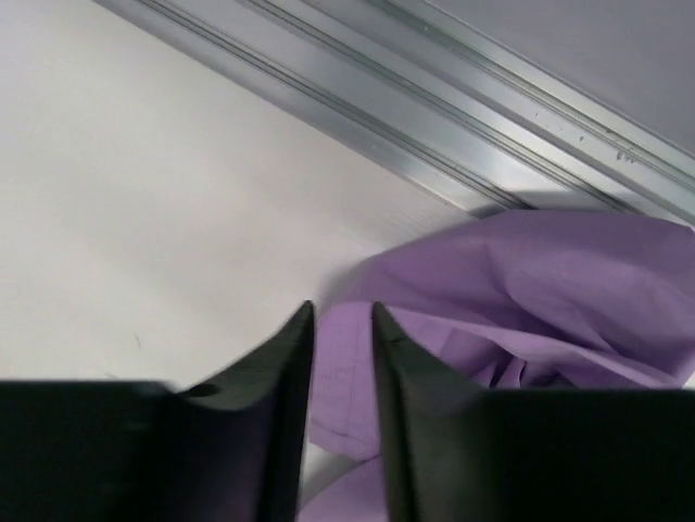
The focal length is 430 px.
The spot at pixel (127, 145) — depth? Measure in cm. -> approx. 28.6 cm
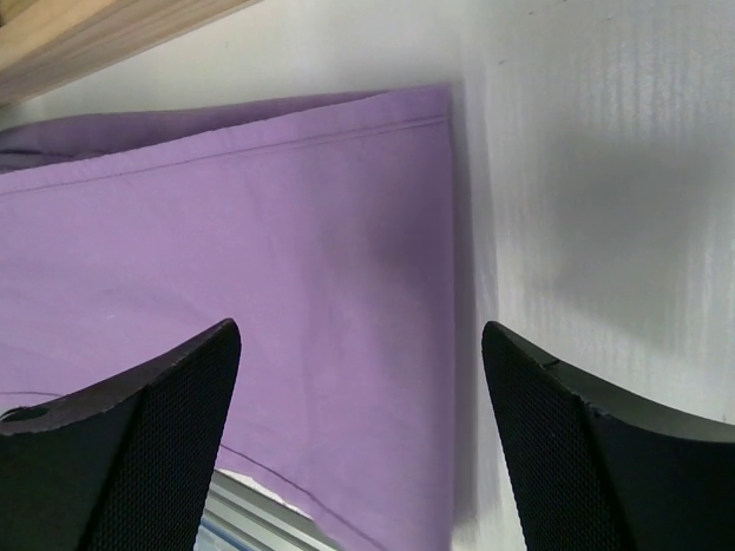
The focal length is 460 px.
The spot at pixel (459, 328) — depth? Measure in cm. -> approx. 19.0 cm
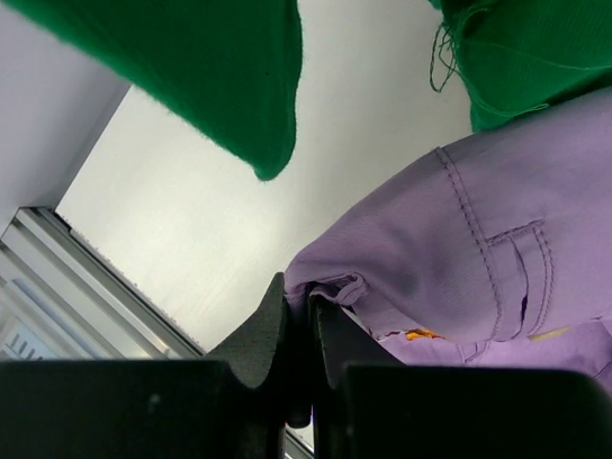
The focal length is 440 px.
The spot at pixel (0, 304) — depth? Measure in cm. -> approx. 42.6 cm
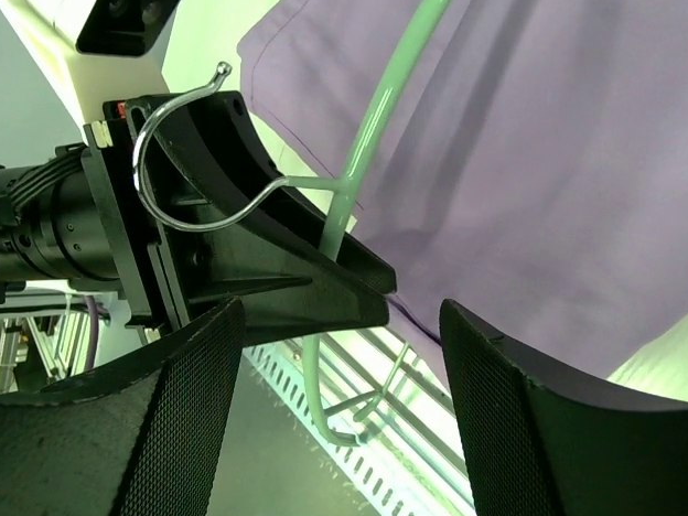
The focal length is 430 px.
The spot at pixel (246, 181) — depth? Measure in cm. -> approx. 20.1 cm
